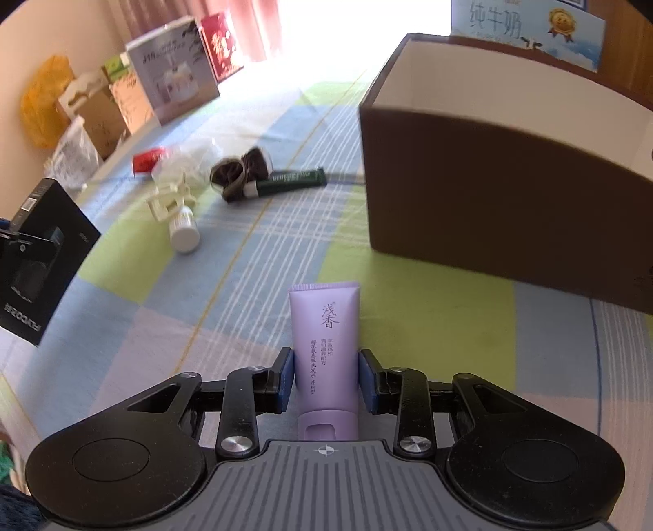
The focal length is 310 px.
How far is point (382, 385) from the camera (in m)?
0.097
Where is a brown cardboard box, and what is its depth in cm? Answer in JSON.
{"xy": [504, 159], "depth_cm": 13.0}
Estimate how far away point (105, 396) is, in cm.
19.7
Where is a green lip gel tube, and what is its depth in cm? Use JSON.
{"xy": [280, 183], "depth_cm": 29.2}
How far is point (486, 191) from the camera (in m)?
0.152
